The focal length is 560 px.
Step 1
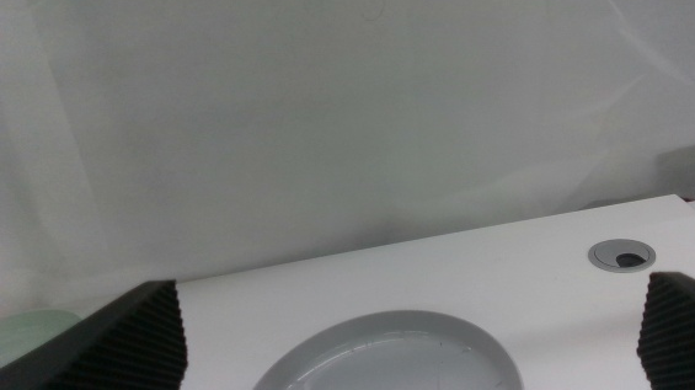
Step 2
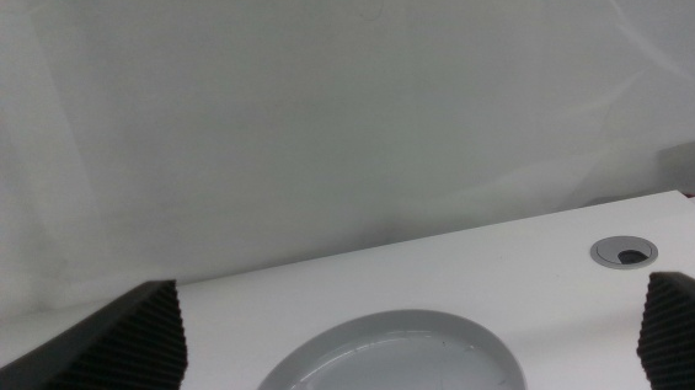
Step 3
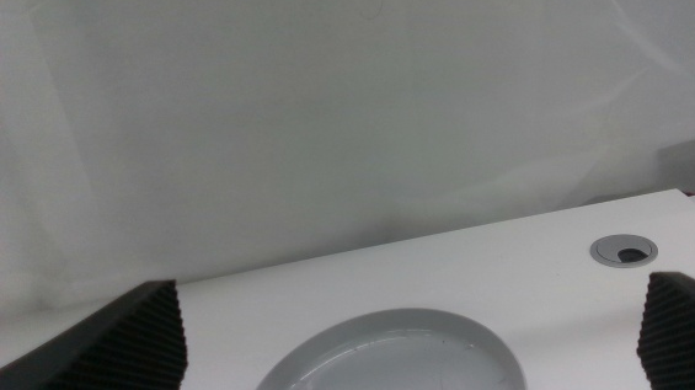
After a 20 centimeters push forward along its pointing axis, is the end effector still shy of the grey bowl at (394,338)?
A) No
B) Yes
B) Yes
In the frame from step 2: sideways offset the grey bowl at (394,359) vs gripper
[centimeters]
left: 0.7 centimeters
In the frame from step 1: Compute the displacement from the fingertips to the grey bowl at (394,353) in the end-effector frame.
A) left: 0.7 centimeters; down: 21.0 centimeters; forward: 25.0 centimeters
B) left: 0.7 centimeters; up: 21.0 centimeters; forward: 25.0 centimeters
A) left: 0.7 centimeters; down: 21.0 centimeters; forward: 25.0 centimeters
